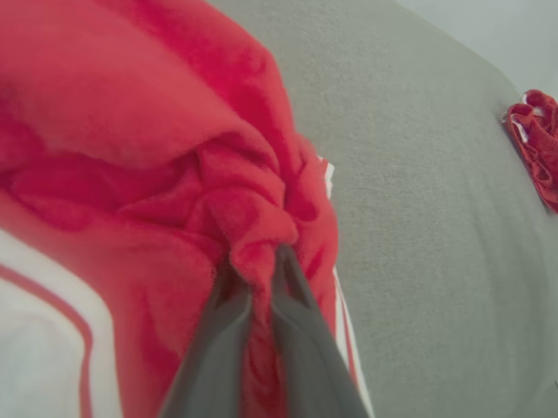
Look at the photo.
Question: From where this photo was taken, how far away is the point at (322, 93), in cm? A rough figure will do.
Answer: 26cm

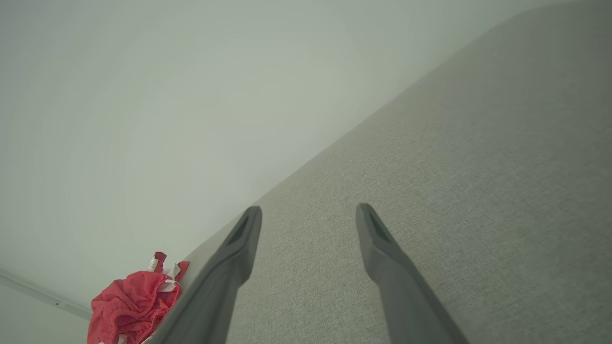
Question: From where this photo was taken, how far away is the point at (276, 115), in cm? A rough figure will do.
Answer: 63cm

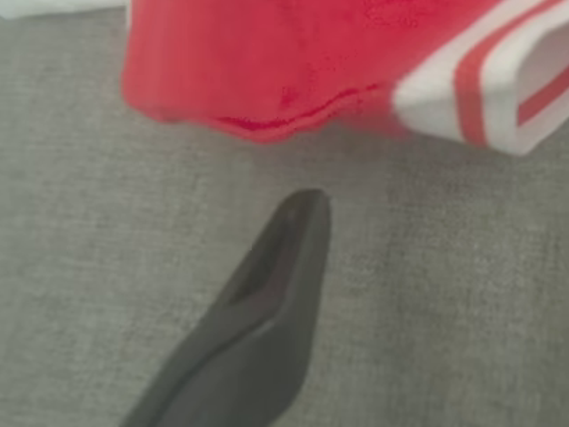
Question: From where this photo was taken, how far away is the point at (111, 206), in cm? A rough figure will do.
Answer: 14cm

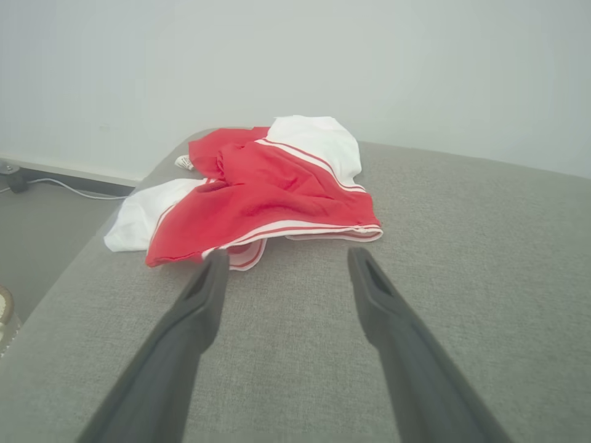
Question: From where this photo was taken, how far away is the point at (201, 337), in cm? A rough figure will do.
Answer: 8cm

